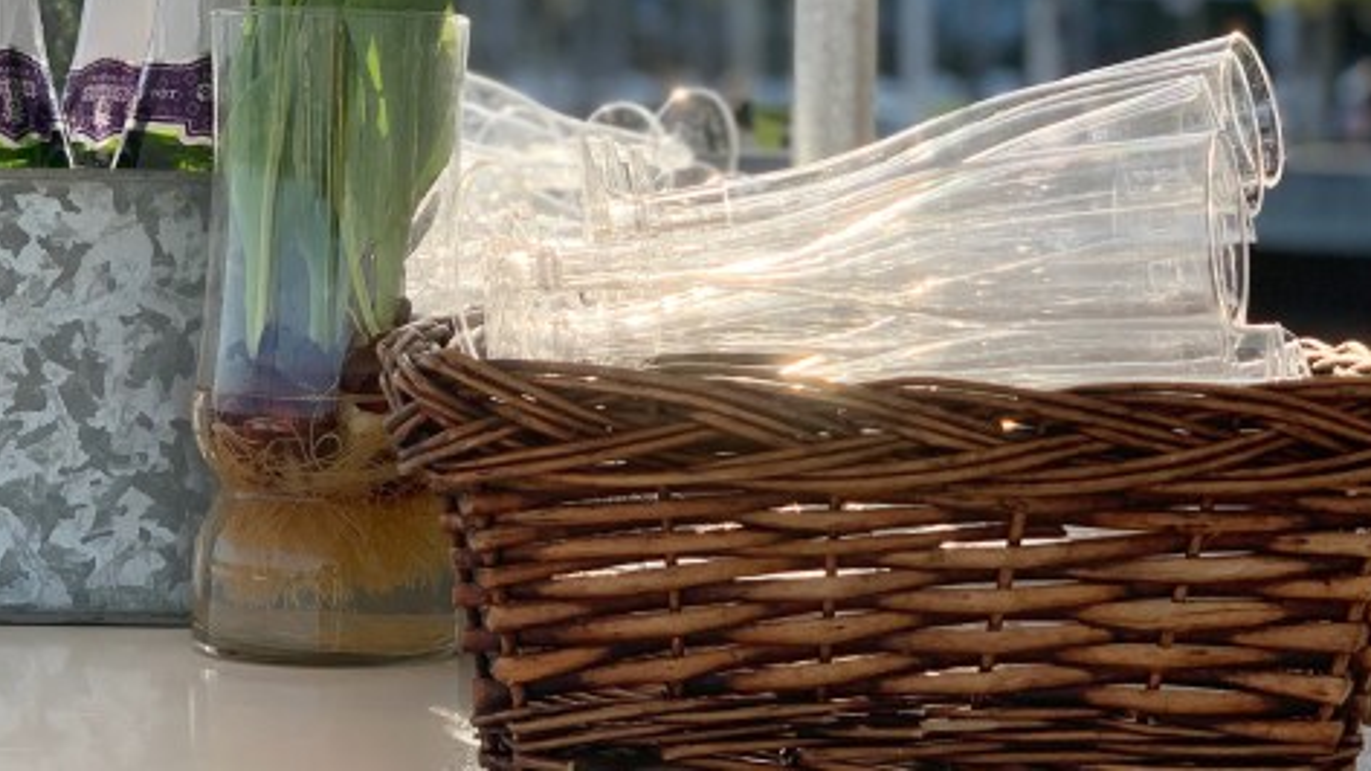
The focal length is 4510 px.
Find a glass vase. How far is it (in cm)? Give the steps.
Location: (317, 334)
Endpoints: (305, 659), (328, 10)
Size in pixels = √((328 − 305)² + (659 − 10)²) = 649 px
Actual size ≈ 25.3 cm
Distance = focal length × actual size ÷ size in pixels = 4510 × 25.3 ÷ 649 = 175.8 cm
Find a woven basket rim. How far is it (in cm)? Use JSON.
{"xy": [746, 369], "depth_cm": 158.2}
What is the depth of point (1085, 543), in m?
1.524
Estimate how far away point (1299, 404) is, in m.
1.510
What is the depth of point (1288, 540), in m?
1.535
